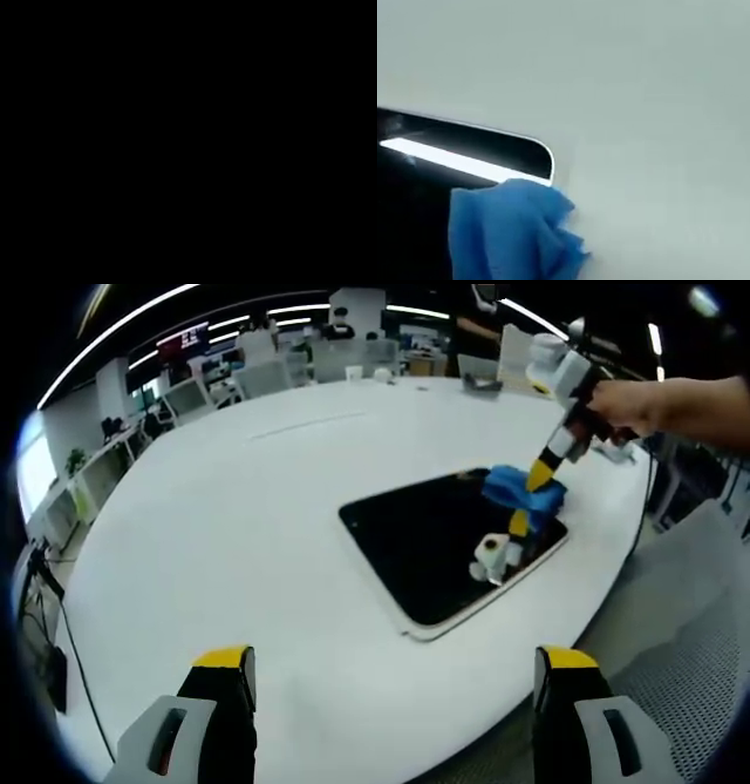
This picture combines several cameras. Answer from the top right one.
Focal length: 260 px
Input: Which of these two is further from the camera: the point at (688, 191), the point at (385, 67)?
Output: The farther one is the point at (385, 67).
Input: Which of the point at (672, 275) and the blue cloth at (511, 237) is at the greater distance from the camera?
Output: The point at (672, 275), by depth.
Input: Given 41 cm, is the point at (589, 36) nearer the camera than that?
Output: yep
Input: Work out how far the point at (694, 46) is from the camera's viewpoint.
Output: Roughly 17.9 cm from the viewpoint.
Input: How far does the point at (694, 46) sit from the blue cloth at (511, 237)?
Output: It comes to 18.7 cm.
